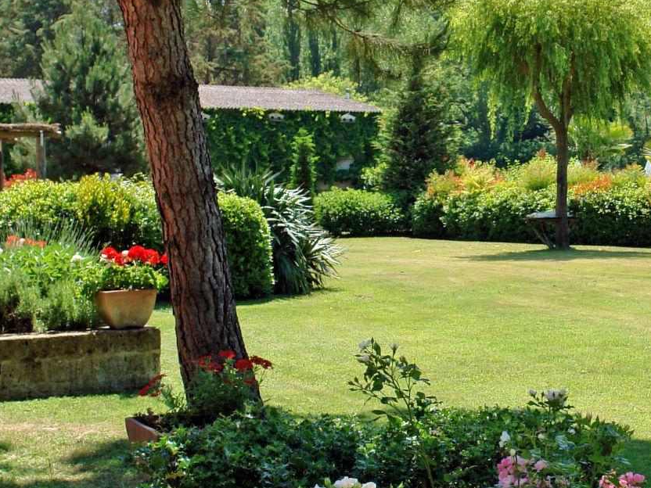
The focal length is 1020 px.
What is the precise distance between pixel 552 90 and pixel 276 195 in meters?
8.38

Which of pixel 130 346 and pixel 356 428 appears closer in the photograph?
pixel 356 428

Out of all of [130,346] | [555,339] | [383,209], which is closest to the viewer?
[130,346]

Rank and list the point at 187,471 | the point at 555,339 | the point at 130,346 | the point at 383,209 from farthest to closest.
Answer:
the point at 383,209
the point at 555,339
the point at 130,346
the point at 187,471

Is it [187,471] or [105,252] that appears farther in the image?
[105,252]

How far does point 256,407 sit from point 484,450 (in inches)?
43.5

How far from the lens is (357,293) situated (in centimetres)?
1327

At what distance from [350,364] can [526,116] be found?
56.1 feet

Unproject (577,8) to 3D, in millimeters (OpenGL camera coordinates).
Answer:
(4848, 4537, -19096)

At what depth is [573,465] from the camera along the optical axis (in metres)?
2.62

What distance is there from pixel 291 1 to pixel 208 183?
194cm

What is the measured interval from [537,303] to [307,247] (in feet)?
10.9

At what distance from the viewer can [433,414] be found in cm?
373

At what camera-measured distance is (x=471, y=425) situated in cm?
352

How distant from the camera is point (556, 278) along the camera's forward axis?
14.8 m

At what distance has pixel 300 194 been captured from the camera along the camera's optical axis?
1452cm

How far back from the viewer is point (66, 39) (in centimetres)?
2262

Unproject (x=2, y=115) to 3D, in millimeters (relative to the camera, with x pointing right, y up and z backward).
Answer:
(-8341, 3374, -28324)

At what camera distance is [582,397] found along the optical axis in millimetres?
6757

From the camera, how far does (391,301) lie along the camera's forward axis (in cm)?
1244

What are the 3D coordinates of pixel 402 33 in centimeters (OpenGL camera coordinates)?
(56, 151, -729)

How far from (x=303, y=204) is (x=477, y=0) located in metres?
7.33
